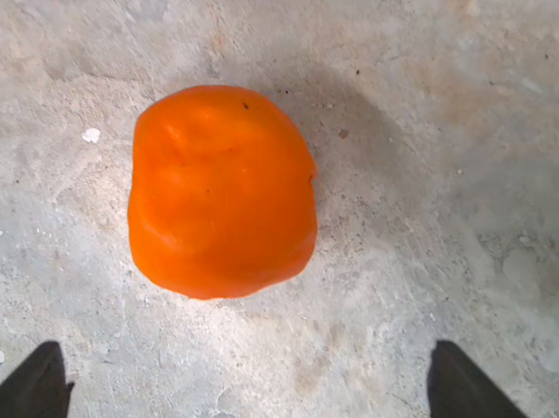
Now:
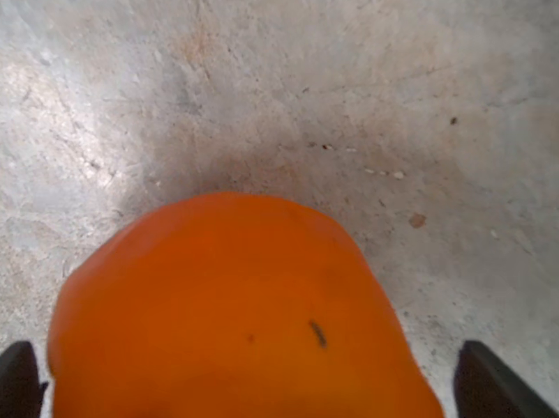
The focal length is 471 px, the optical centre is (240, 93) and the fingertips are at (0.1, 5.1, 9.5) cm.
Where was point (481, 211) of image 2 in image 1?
[381, 125]
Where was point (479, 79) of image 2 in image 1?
[369, 48]
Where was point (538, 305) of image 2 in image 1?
[426, 187]
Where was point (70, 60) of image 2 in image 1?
[152, 53]
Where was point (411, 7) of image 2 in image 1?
[327, 12]
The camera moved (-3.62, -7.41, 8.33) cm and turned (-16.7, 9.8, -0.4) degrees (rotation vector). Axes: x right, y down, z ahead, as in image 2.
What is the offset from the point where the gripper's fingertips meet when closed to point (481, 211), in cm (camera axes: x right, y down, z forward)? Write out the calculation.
Match in image 1: (381, 125)
Lens distortion: small
Corrected for the turn = (381, 125) rotated by (16.7, -9.8, 0.4) degrees = (299, -12)
Disparity in y = -12 - 211 = -223 px
Pixels from centre = -12 - 93 = -105 px
Depth = (focal length * move down - pixels from centre * move ahead) / disparity = (471 * (-7.41) - (-105) * 8.33) / (-223) = (-3490.11 - (-874.65)) / (-223) = -2615.46 / (-223) = 11.7 cm
Right of the camera: about 6.0 cm
Down from the camera: about 2.7 cm
From the fingertips = (right, down, depth) - fingertips = (6.0, 2.7, 11.7) - (0.1, 5.1, 9.5) = (5.9, -2.4, 2.2) cm
Between the fingers? no
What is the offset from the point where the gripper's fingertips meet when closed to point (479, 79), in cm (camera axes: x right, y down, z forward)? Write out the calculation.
Match in image 1: (369, 48)
Lens distortion: small
Corrected for the turn = (369, 48) rotated by (16.7, -9.8, 0.4) degrees = (292, -94)
Disparity in x = 292 - 479 = -187 px
Pixels from centre = 292 - 240 = 52 px
Depth = (focal length * move right - pixels from centre * move ahead) / disparity = (471 * (-3.62) - 52 * 8.33) / (-187) = (-1705.02 - 433.16) / (-187) = -2138.18 / (-187) = 11.4 cm
Right of the camera = (x - centre x) * depth / focal length = (479 - 240) * 11.4 / 471 = 5.8 cm
Down from the camera = (y - centre y) * depth / focal length = (79 - 93) * 11.4 / 471 = -0.3 cm
From the fingertips = (right, down, depth) - fingertips = (5.8, -0.3, 11.4) - (0.1, 5.1, 9.5) = (5.7, -5.4, 1.9) cm
Between the fingers? no
